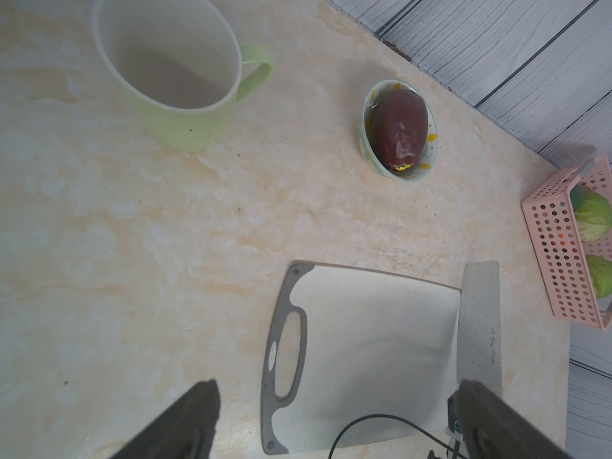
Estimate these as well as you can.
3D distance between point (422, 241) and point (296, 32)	31.7 centimetres.
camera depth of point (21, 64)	23.2 centimetres.
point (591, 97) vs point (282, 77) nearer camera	Point (282, 77).
